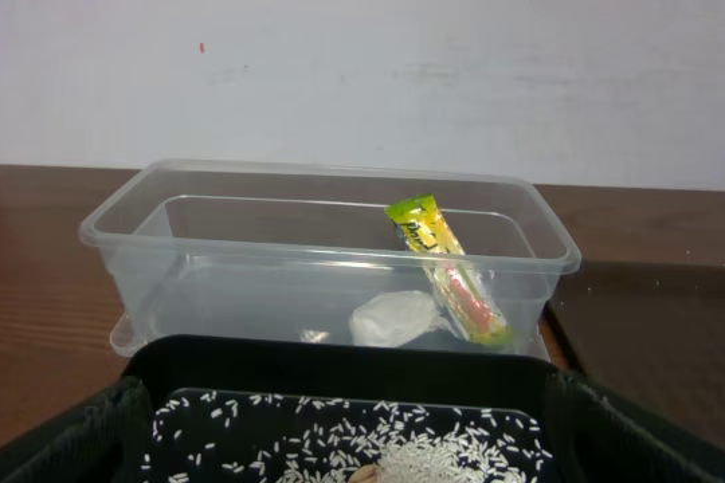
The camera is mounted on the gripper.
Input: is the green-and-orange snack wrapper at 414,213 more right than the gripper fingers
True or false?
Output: True.
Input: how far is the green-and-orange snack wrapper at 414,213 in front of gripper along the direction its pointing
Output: It's 9.7 inches.
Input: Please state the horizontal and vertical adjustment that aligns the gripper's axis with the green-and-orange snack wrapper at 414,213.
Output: Move the gripper 2.2 inches to the right and 2.3 inches down.
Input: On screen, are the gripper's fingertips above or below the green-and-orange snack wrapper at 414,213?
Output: In the photo, the gripper's fingertips are below the green-and-orange snack wrapper at 414,213.
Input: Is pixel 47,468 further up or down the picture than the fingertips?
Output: In the picture, pixel 47,468 appears further down.
